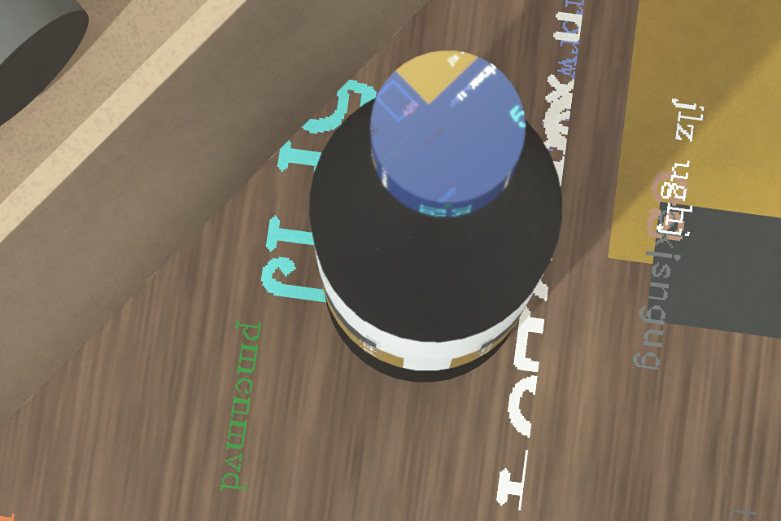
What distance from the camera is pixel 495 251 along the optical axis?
0.476 meters

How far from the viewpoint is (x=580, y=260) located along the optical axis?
2.113ft

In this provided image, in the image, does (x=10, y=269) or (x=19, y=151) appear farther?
(x=19, y=151)

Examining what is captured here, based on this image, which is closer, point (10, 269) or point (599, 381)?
point (10, 269)

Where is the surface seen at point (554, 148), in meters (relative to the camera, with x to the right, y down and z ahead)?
(0.050, -0.034, 0.649)

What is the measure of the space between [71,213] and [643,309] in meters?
0.207

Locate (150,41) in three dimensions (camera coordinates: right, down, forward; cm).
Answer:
(-7.3, -6.6, 64.9)

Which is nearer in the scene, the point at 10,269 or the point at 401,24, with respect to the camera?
the point at 10,269

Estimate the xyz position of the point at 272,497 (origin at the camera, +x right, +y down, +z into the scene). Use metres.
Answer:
(-0.035, 0.070, 0.634)

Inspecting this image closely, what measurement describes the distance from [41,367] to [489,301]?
6.85 inches

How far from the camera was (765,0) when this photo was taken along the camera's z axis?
0.656 m

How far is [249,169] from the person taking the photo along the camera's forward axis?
0.634 meters

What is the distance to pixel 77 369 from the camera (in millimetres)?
639

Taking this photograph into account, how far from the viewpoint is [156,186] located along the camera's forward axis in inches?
21.76

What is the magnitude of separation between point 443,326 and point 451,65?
0.099m

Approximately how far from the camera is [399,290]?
1.596 feet

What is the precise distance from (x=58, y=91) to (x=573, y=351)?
17.4 cm

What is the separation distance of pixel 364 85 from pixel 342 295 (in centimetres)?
15.0

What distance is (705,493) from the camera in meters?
0.634

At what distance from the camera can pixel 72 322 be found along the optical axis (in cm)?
60.1

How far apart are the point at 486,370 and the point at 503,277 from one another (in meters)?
0.154
